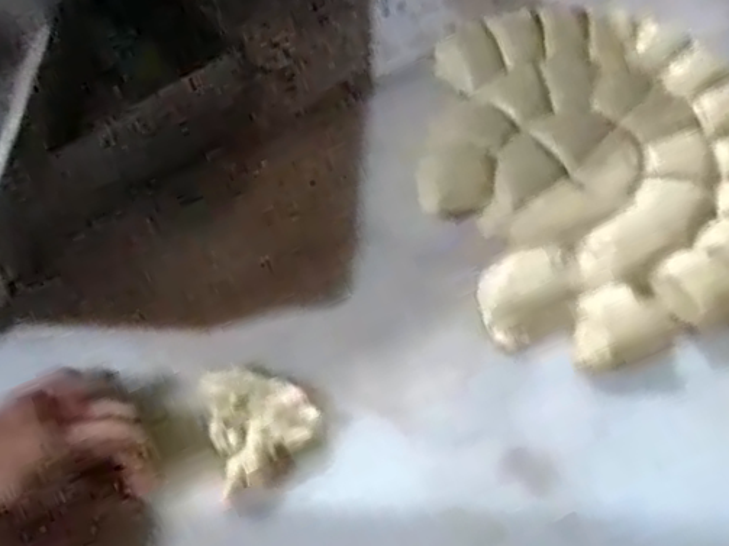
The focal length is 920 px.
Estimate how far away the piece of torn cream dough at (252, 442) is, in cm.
54.7
